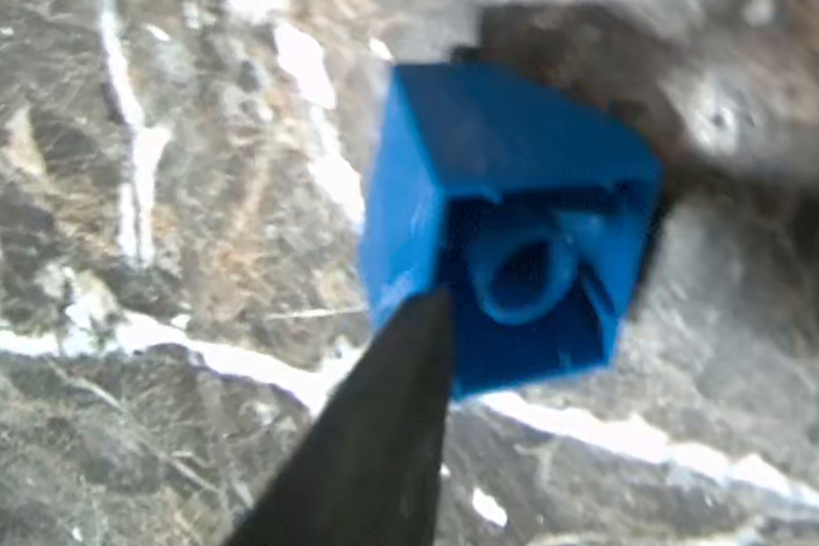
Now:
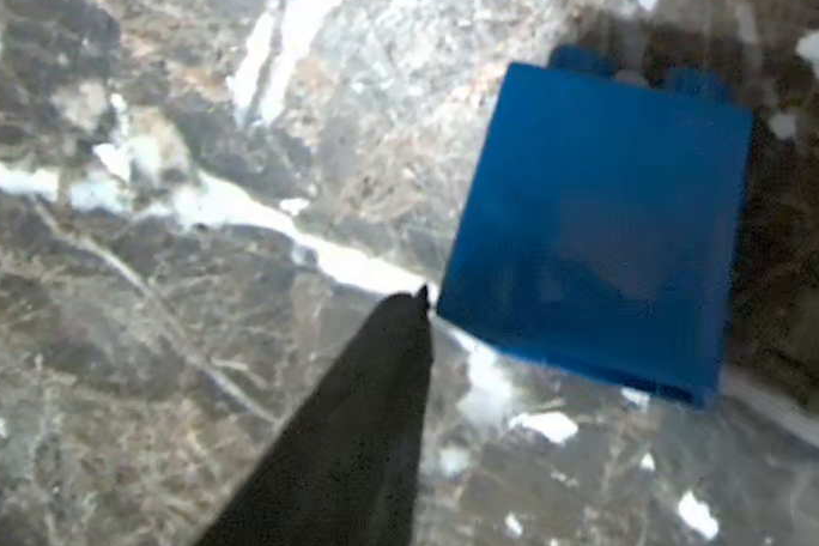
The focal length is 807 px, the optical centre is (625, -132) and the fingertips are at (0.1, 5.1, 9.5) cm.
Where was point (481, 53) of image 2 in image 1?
[246, 172]
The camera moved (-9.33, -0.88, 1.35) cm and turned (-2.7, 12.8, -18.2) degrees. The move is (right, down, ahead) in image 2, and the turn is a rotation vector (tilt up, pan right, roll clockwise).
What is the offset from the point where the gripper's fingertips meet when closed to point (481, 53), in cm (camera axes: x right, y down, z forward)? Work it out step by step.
In image 1: (246, 172)
Lens distortion: small
With the camera's turn undone = (246, 172) rotated by (2.7, -12.8, 18.2) degrees = (-81, -8)
Disparity in x = -81 − 481 = -562 px
Pixels from centre = -81 − 625 = -706 px
Depth = (focal length × move right − pixels from centre × move ahead) / disparity = (807 × (-9.33) − (-706) × 1.35) / (-562) = (-7529.31 − (-953.1)) / (-562) = -6576.21 / (-562) = 11.7 cm
Right of the camera ≈ -2.1 cm
Down from the camera ≈ 2.5 cm
From the fingertips = (right, down, depth) − fingertips = (-2.1, 2.5, 11.7) − (0.1, 5.1, 9.5) = (-2.2, -2.6, 2.2) cm
If I closed now, would that point be between the fingertips? no
